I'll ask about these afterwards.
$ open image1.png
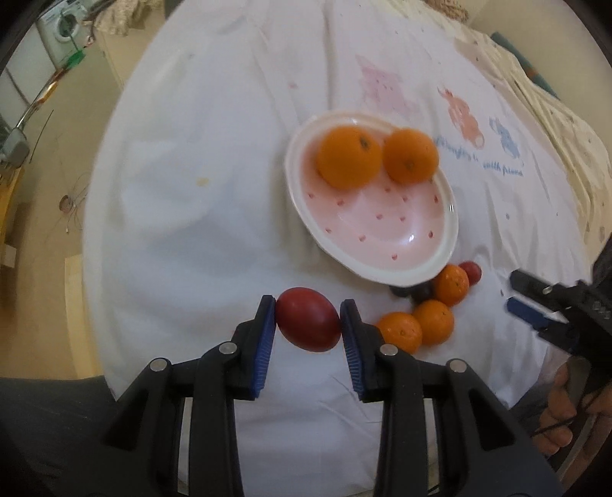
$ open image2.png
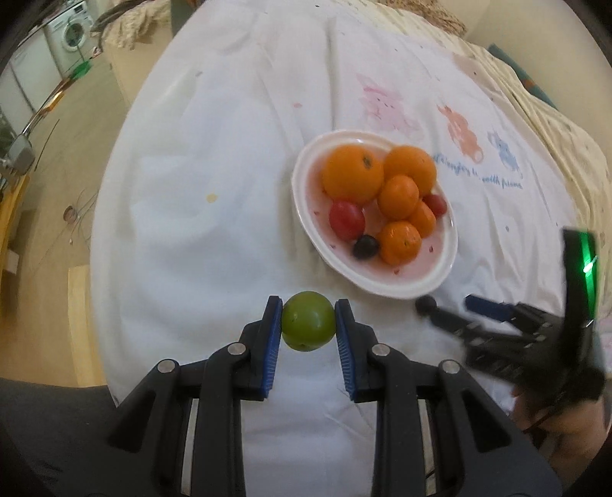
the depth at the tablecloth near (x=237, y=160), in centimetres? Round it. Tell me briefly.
Roughly 21 centimeters from the viewpoint.
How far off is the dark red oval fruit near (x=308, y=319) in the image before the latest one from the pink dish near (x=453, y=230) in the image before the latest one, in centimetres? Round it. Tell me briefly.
Looks like 21 centimeters.
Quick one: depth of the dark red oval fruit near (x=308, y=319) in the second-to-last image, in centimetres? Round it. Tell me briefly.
About 11 centimeters.
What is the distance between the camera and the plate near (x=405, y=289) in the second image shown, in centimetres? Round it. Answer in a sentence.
It's 20 centimeters away.
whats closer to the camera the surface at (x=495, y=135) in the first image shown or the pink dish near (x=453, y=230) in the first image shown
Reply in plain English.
Going with the pink dish near (x=453, y=230) in the first image shown.
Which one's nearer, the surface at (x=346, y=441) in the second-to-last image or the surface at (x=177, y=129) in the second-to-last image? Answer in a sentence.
That's the surface at (x=346, y=441) in the second-to-last image.
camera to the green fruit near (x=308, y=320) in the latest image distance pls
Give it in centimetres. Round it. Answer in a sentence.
The depth is 11 centimeters.
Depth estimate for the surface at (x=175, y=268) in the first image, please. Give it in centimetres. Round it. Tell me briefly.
15 centimeters from the camera.
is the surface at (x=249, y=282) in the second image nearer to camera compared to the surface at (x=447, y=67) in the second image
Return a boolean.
True
